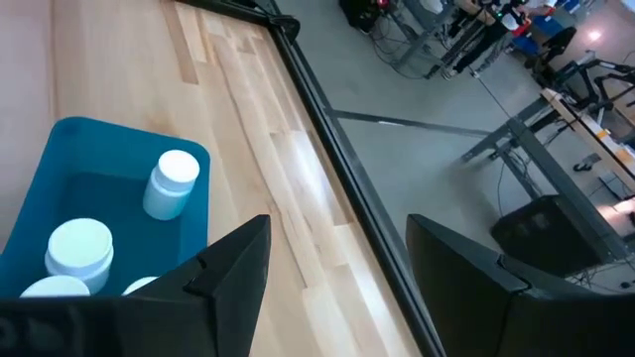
> Q: distance between the round white cap at (61, 286) and the bottle at (175, 172)?
11.7 cm
> Before the grasp: does the bottle at (175, 172) fit within a 1.6 cm grip aperture? (Y/N)
N
